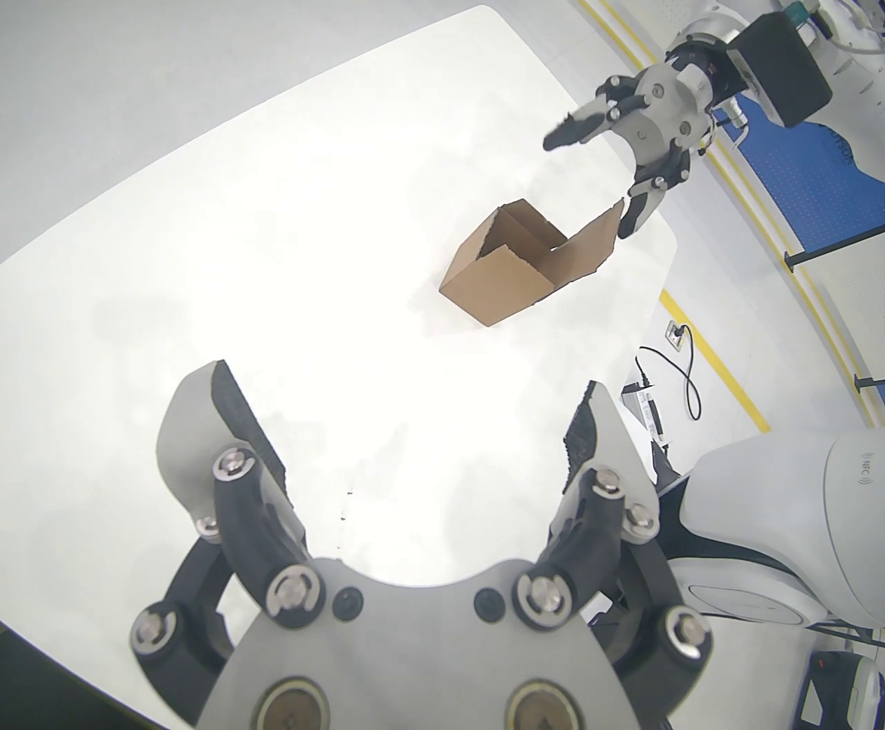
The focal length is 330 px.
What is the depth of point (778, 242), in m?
2.385
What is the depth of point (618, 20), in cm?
209.8
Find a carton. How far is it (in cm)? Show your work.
Pixel: (498, 283)
Endpoints: (508, 203), (555, 291)
Span in the image = √((555 − 508)² + (291 − 203)²) = 100 px
True span ≈ 10.6 cm
Depth = focal length × true span / span in the image = 330 × 10.6 / 100 = 35.0 cm
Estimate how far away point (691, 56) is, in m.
0.246
